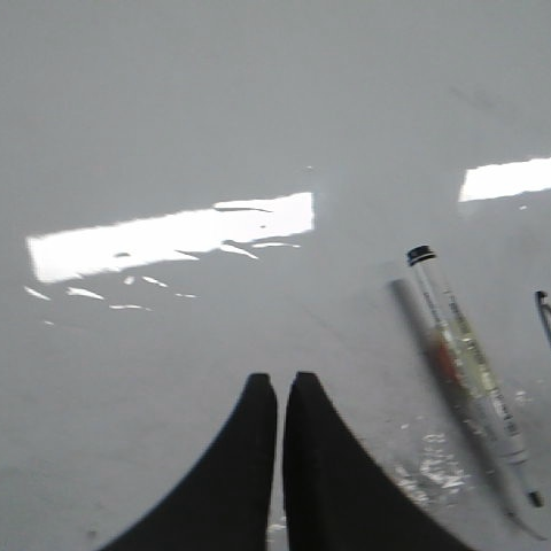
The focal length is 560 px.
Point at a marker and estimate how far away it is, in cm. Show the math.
Position in the image: (473, 373)
Edge pixels: (414, 249), (536, 507)
Apparent size = √((536 − 414)² + (507 − 249)²) = 285 px
Real size ≈ 14.6 cm
Distance = focal length × real size / apparent size = 560 × 14.6 / 285 = 28.7 cm
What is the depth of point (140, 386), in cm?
24.7
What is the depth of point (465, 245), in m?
0.36
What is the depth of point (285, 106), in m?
0.35
